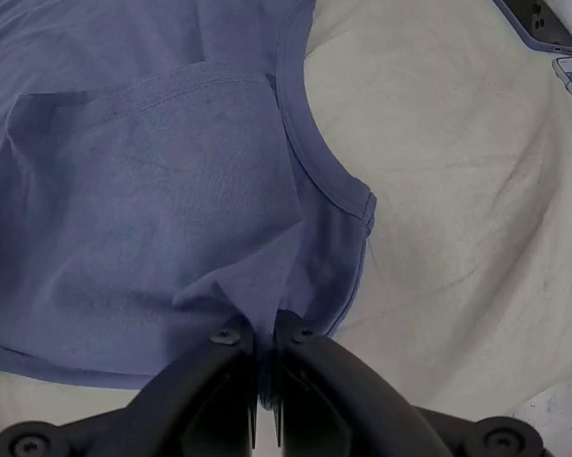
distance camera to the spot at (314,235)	15.1 cm
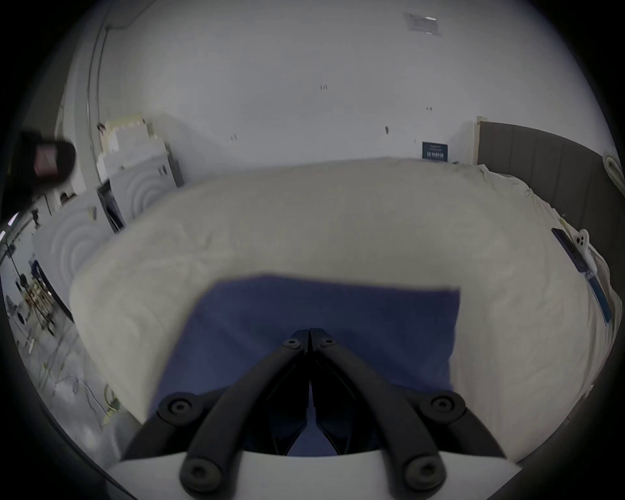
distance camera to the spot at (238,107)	90.6 cm
